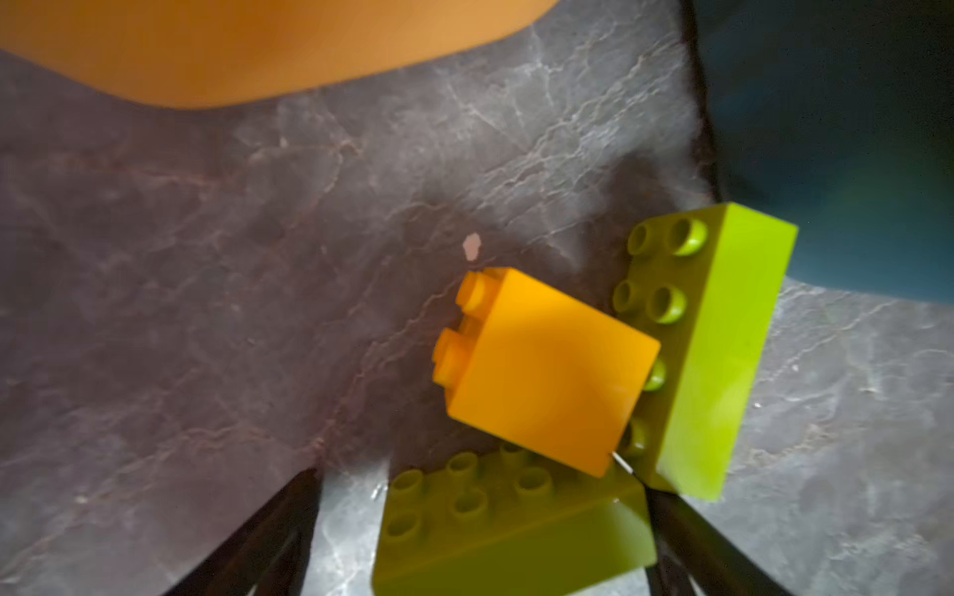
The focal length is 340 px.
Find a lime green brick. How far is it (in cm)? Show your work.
Pixel: (697, 292)
Endpoints: (640, 479), (722, 204)
Apparent size = √((722 - 640)² + (479 - 204)²) = 287 px
Real size ≈ 6.3 cm
Depth = focal length × real size / apparent size = 340 × 6.3 / 287 = 7.5 cm
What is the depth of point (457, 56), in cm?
9.5
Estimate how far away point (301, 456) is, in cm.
9.7
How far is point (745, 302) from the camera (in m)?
0.077
